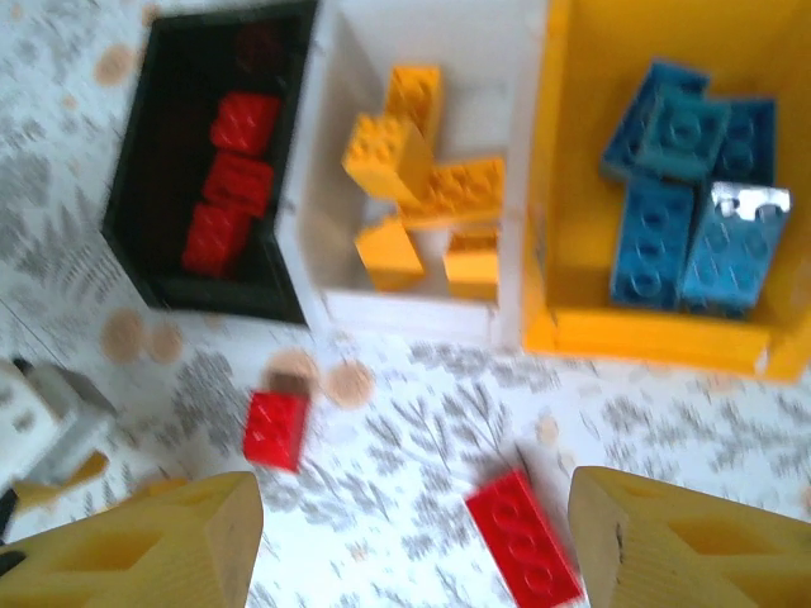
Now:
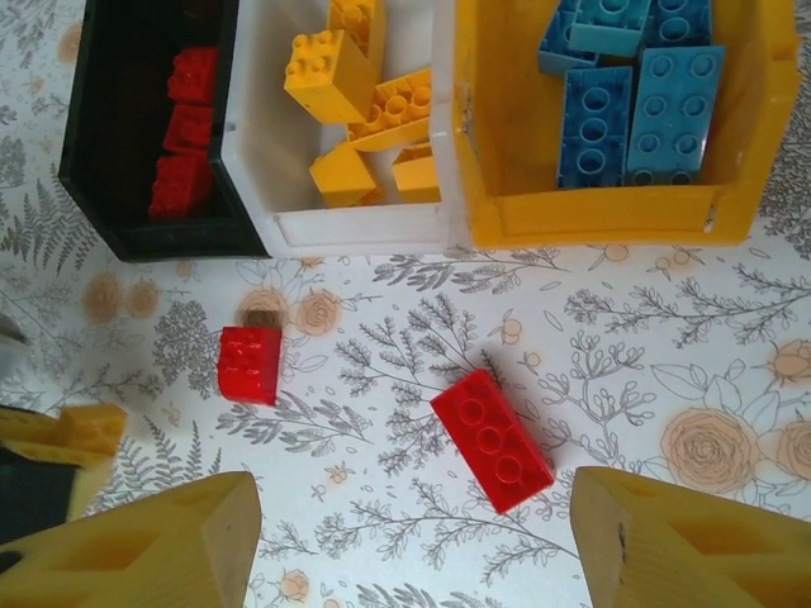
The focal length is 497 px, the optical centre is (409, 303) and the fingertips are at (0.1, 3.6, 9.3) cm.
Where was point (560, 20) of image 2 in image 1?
[625, 129]
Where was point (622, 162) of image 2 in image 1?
[676, 283]
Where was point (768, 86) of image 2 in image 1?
out of view
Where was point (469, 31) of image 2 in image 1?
[547, 151]
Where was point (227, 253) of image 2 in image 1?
[263, 317]
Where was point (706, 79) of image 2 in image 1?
[771, 223]
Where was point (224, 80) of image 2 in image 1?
[282, 156]
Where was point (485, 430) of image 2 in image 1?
[518, 535]
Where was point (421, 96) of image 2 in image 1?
[476, 184]
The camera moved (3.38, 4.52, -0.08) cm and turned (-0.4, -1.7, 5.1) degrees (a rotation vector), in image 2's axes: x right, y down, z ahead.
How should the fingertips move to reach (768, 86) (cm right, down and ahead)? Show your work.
In image 1: out of view, so can't triangulate
Depth ≈ 17.2 cm
Right of the camera ≈ 12.6 cm
Down from the camera ≈ -7.6 cm
From the fingertips = (right, down, depth) - fingertips = (12.6, -7.6, 17.2) - (0.1, 3.6, 9.3) = (12.5, -11.2, 7.9) cm
Between the fingers? no
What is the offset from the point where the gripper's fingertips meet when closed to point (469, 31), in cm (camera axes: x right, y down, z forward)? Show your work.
In image 1: (547, 151)
Lens distortion: small
Corrected for the turn = (547, 151) rotated by (0.4, 1.7, -5.1) degrees = (549, 133)
Parallax in y = 133 - 31 = 102 px
Pixels from centre = 133 - 303 = -170 px
Depth = (focal length * move down - pixels from centre * move ahead) / parallax = (497 * 4.52 - (-170) * (-0.08)) / 102 = (2246.44 - 13.6) / 102 = 2232.84 / 102 = 21.9 cm
Right of the camera ≈ 2.7 cm
Down from the camera ≈ -12.1 cm
From the fingertips = (right, down, depth) - fingertips = (2.7, -12.1, 21.9) - (0.1, 3.6, 9.3) = (2.6, -15.7, 12.6) cm
Between the fingers? no
